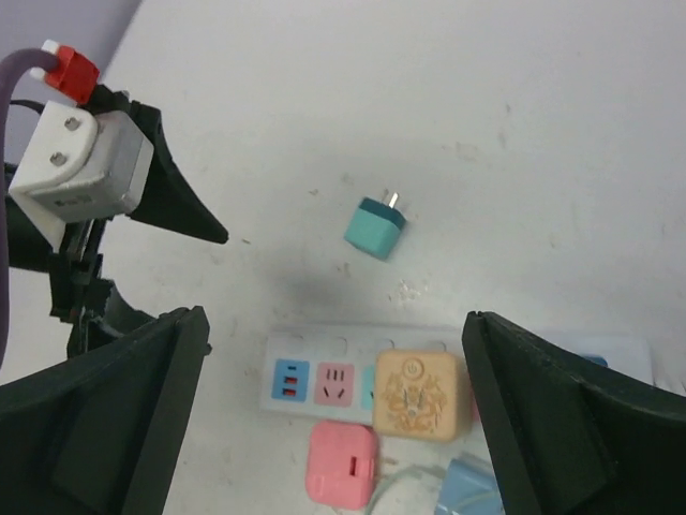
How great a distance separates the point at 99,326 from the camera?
237 millimetres

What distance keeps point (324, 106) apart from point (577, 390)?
0.49 m

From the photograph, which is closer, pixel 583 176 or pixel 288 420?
pixel 583 176

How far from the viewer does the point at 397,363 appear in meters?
0.31

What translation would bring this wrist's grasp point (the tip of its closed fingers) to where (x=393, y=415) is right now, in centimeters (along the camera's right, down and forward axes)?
(3.6, 8.5, 15.5)

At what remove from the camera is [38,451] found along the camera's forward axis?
0.221ft

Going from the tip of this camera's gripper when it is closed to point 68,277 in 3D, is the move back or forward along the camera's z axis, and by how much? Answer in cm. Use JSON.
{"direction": "forward", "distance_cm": 10.6}

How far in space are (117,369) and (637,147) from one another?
420 millimetres

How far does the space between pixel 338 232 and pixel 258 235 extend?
0.311 feet

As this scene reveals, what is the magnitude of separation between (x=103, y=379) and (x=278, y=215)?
42.5 centimetres

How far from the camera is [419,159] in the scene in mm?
456

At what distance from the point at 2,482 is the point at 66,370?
0.103ft

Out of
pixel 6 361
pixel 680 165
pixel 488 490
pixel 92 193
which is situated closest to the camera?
pixel 92 193

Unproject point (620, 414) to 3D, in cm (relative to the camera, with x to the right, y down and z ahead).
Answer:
(4.0, 2.3, 6.7)

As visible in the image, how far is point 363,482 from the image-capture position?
0.37 meters

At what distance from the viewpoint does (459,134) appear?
1.465ft

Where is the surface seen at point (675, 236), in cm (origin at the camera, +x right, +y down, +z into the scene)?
(25.1, -1.6, 34.8)

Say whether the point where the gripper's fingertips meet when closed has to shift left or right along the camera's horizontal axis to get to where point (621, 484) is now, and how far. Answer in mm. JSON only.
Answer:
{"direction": "right", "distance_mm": 44}

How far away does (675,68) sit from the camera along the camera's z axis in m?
0.39

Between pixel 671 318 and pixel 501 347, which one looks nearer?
pixel 501 347

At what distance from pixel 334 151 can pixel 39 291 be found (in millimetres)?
456

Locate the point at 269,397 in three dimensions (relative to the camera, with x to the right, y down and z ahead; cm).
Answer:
(-6.5, 12.3, 40.9)

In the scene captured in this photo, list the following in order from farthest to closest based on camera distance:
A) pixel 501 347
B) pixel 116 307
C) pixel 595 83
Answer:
pixel 595 83 → pixel 116 307 → pixel 501 347

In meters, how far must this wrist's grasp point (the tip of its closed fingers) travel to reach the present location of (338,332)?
0.26

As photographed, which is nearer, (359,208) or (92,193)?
(92,193)

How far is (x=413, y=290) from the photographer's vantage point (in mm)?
418

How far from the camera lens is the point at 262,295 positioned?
481 mm
